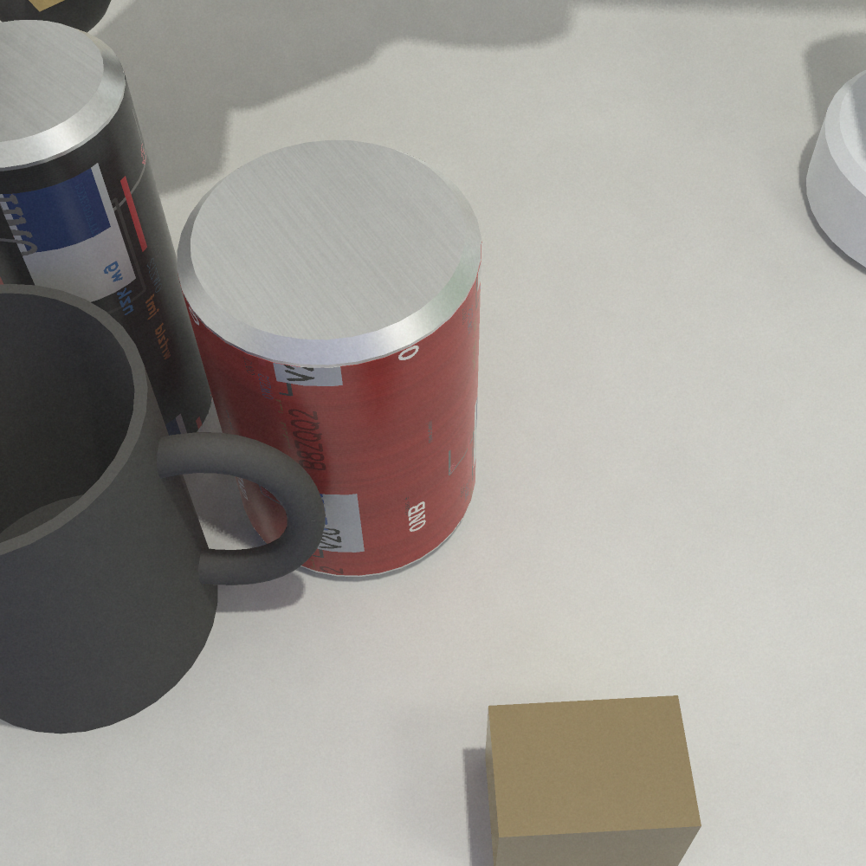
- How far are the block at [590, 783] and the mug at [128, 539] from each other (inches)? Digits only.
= 4.9
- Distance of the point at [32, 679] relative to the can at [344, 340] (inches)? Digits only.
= 4.7
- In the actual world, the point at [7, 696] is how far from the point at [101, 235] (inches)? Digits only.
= 4.8
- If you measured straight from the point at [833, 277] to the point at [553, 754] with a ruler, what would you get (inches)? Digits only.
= 8.7
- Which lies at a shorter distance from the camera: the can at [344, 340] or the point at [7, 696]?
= can at [344, 340]
